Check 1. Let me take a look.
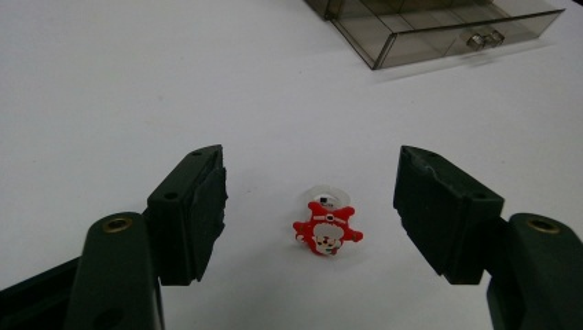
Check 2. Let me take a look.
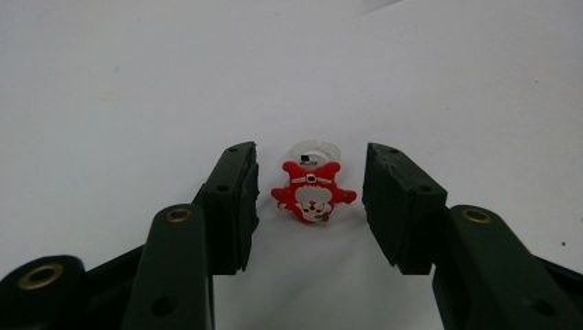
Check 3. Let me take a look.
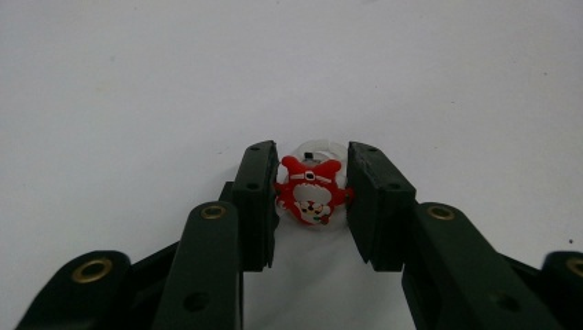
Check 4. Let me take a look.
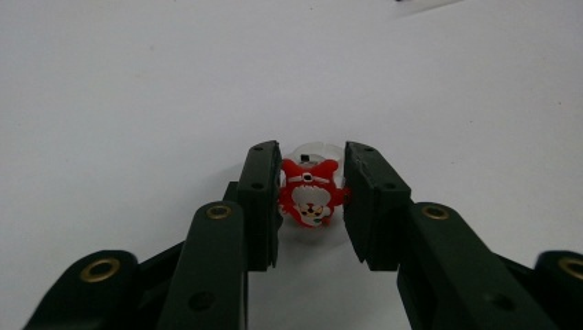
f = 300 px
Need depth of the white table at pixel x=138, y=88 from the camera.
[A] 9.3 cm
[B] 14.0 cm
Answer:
[B]
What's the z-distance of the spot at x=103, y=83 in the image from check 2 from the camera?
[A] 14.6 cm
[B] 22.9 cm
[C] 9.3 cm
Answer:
[A]
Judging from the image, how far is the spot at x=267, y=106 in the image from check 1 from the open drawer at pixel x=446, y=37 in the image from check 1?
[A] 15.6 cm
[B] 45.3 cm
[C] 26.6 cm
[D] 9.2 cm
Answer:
[A]
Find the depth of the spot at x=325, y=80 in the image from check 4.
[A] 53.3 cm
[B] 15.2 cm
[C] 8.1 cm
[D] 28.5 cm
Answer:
[B]
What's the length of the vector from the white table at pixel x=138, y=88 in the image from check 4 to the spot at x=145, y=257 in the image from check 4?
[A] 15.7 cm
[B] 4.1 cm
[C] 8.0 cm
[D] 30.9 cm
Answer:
[C]
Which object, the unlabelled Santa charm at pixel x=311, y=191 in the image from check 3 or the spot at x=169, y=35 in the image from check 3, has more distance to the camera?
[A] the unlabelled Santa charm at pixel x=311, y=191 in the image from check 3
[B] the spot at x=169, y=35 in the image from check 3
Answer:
[B]
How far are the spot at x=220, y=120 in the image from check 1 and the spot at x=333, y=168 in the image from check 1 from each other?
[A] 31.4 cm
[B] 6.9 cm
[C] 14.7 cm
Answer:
[B]
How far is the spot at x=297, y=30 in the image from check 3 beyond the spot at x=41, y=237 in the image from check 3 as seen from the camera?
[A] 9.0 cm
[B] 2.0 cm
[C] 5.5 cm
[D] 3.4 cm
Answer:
[C]
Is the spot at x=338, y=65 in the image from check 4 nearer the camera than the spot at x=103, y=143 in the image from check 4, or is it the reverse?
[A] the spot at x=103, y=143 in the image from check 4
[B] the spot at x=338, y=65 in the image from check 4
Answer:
[A]
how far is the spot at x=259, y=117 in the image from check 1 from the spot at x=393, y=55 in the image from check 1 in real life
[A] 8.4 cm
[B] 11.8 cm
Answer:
[B]
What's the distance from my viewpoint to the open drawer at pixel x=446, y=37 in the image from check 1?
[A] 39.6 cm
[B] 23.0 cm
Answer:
[B]
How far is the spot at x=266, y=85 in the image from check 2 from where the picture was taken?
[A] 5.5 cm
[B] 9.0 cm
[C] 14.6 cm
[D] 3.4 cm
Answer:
[C]
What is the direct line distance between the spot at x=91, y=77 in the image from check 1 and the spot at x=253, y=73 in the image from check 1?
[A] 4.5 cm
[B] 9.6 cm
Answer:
[B]
